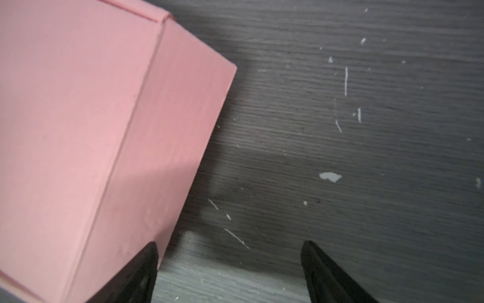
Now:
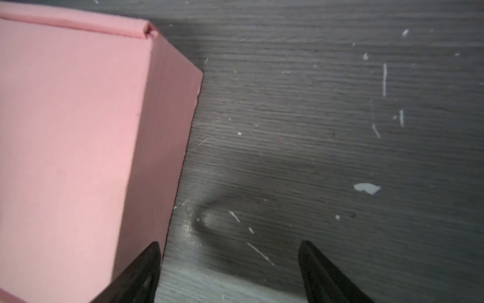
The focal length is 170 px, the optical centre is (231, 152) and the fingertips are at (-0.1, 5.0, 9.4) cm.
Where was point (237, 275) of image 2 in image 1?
[215, 259]
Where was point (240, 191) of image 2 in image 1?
[219, 181]
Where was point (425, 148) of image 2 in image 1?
[377, 142]
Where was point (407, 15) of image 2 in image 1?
[365, 25]
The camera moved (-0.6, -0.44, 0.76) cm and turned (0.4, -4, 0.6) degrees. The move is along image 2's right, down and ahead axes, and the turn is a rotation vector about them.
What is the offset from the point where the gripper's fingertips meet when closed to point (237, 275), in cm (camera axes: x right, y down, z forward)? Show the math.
Match in image 1: (215, 259)
Lens distortion: small
Corrected for the turn = (215, 259) rotated by (-0.4, 4, -0.6) degrees = (228, 260)
Disparity in y = 260 - 275 = -15 px
Pixels from centre = 260 - 152 = 108 px
Depth = (focal length * move down - pixels from centre * move ahead) / disparity = (170 * (-0.44) - 108 * 0.76) / (-15) = (-74.8 - 82.08) / (-15) = -156.88 / (-15) = 10.5 cm
Right of the camera ≈ 0.4 cm
Down from the camera ≈ 7.1 cm
From the fingertips = (right, down, depth) - fingertips = (0.4, 7.1, 10.5) - (-0.1, 5.0, 9.4) = (0.5, 2.1, 1.1) cm
Would closing now pinch that exact spot? no
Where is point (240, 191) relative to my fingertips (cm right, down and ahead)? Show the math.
Match in image 1: (219, 181)
Lens distortion: small, but non-square pixels can throw off triangulation
Depth ≈ 11.0 cm
Right of the camera = (x - centre x) * depth / focal length = (240 - 231) * 11.0 / 170 = 0.6 cm
Down from the camera = (y - centre y) * depth / focal length = (191 - 152) * 11.0 / 170 = 2.5 cm
From the fingertips = (right, down, depth) - fingertips = (0.6, 2.5, 11.0) - (-0.1, 5.0, 9.4) = (0.7, -2.5, 1.6) cm
Would closing now pinch that exact spot? no
